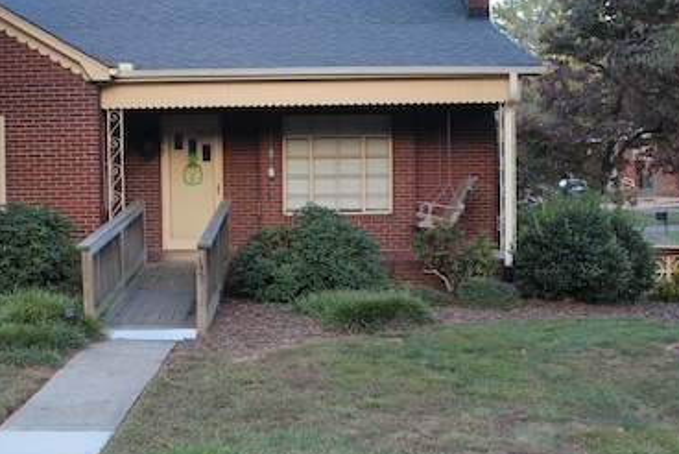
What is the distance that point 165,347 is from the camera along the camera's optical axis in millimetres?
10148

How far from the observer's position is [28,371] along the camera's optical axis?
880cm

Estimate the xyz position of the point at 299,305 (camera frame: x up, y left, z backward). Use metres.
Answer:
(-0.94, 0.48, -12.29)

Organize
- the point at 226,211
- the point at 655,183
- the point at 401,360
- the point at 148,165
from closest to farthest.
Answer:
the point at 401,360 → the point at 226,211 → the point at 148,165 → the point at 655,183

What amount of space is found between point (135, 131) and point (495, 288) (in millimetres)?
5987

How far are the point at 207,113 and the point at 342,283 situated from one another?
418 cm

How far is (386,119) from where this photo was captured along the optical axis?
617 inches

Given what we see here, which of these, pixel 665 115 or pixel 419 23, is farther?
pixel 665 115

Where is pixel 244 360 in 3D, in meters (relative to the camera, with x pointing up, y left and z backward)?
(-1.24, 0.88, -9.44)

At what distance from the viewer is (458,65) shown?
13955 mm

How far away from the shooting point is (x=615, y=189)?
78.8 ft

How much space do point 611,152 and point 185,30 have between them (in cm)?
1202

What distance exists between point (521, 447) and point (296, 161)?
9.70 meters

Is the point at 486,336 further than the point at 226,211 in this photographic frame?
No

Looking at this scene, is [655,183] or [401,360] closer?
[401,360]

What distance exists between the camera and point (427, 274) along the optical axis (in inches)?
592

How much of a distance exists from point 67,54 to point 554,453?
9422 millimetres

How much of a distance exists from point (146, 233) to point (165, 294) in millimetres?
2623

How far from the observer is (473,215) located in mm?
15692

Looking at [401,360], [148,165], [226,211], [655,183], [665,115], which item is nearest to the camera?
[401,360]

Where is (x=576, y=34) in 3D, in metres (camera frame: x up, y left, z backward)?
(4.48, -5.48, -24.42)

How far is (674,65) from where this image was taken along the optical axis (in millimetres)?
22748

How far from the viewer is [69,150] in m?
13.7
